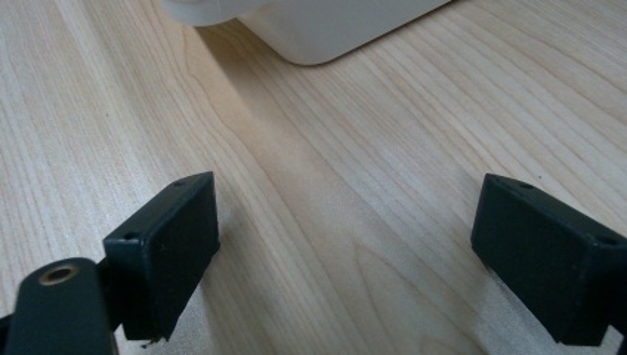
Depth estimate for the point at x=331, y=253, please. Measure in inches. Roughly 3.9 in
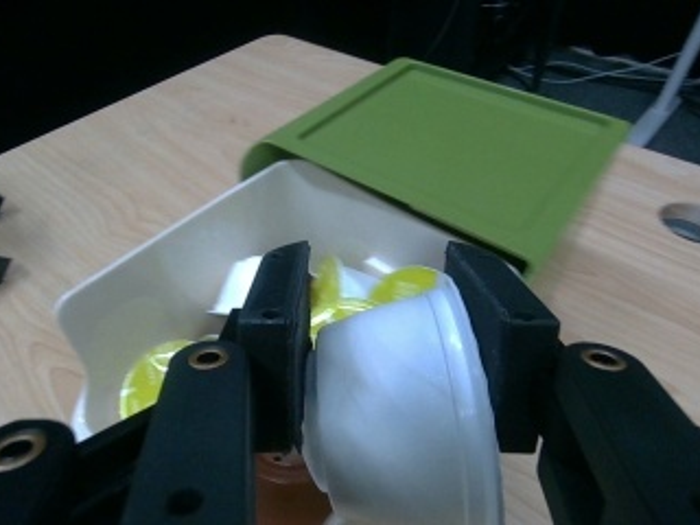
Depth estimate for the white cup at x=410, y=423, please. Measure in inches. Roughly 3.0 in
